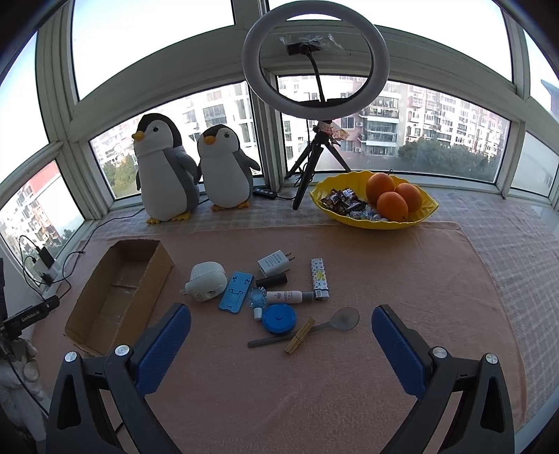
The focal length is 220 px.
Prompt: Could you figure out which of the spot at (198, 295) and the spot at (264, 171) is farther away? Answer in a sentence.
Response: That's the spot at (264, 171).

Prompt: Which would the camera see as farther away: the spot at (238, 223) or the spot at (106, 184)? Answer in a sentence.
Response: I think the spot at (106, 184).

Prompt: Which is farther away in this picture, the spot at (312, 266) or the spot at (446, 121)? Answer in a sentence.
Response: The spot at (446, 121) sits farther back.

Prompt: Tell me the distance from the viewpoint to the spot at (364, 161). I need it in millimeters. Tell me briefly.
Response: 562 millimetres.

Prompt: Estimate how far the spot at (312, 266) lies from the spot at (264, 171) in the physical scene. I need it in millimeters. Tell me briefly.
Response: Estimated: 317 millimetres.

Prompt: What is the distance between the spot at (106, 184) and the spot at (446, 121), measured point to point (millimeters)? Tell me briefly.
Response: Estimated: 1216 millimetres.

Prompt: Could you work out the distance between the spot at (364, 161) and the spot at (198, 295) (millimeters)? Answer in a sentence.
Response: I get 549 millimetres.

